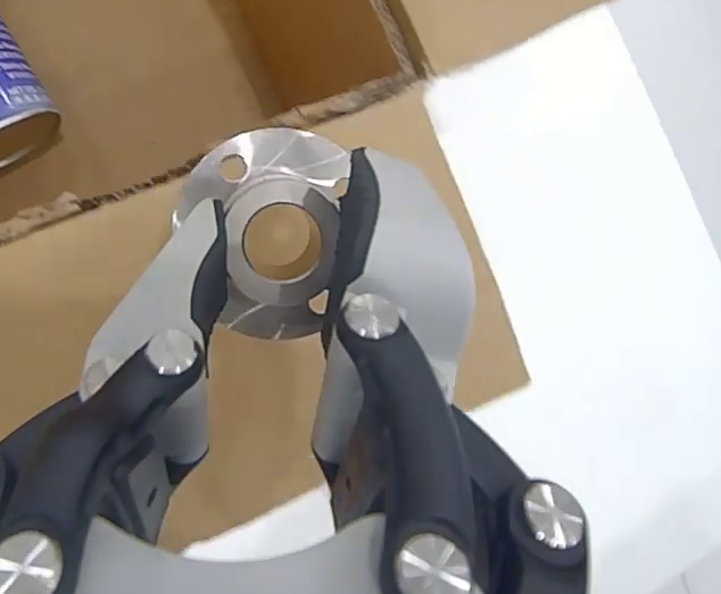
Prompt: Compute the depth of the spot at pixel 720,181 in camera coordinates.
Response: About 136.1 centimeters.

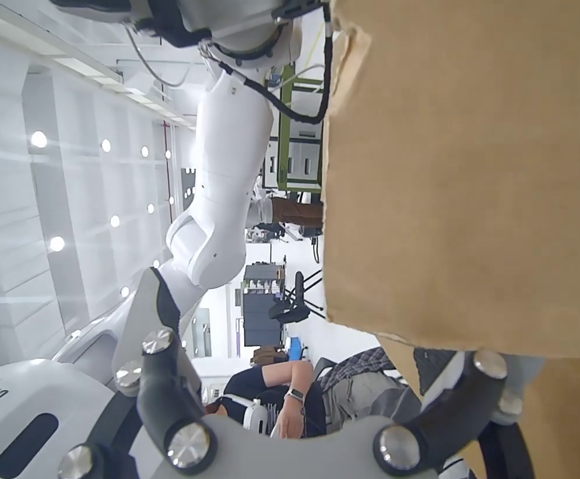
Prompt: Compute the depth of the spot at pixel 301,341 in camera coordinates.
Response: About 423.5 centimeters.

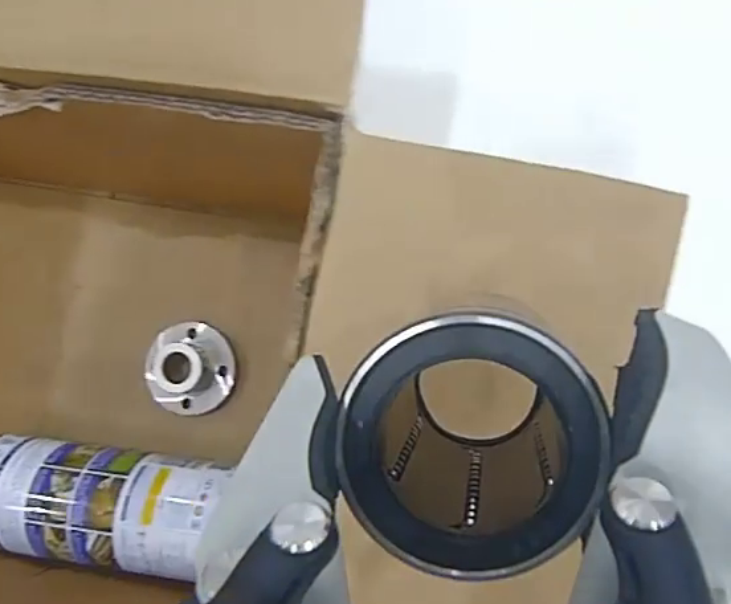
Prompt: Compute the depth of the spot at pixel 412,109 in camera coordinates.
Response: About 40.2 centimeters.

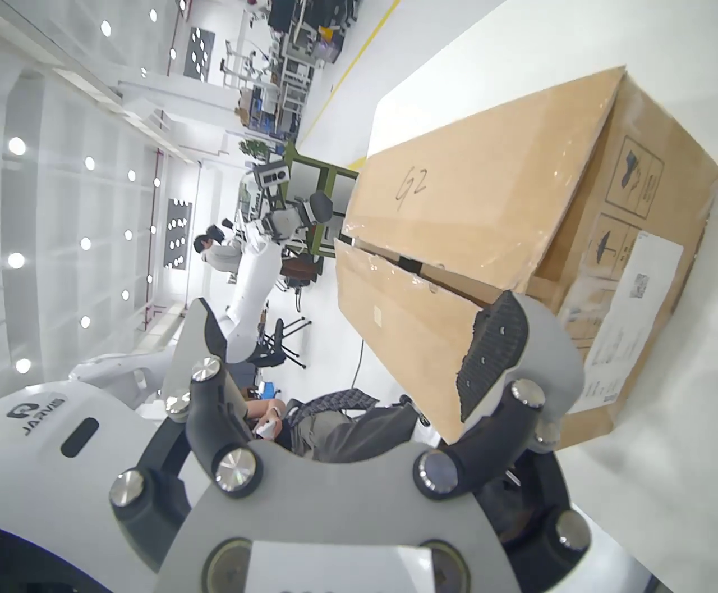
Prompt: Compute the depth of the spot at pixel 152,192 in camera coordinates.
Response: About 584.5 centimeters.

